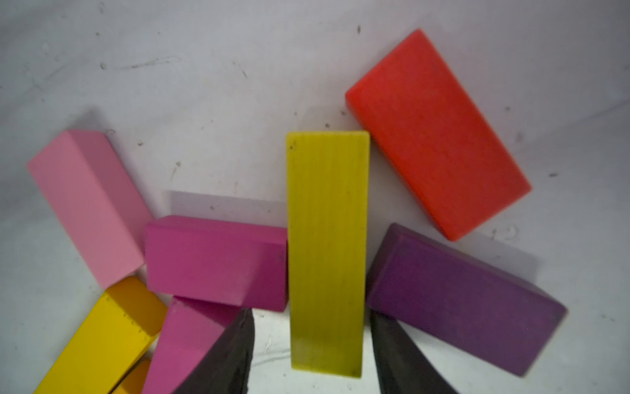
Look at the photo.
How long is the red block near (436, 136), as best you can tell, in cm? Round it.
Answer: I make the red block near (436, 136) about 6 cm.
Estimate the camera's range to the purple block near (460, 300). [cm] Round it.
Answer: About 8 cm from the camera.
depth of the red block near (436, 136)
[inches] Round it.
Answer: Its depth is about 3 in.
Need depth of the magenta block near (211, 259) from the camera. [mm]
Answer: 89 mm, roughly.
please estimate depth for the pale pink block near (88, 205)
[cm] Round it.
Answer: 9 cm from the camera.
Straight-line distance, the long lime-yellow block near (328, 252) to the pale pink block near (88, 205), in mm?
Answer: The distance is about 103 mm.
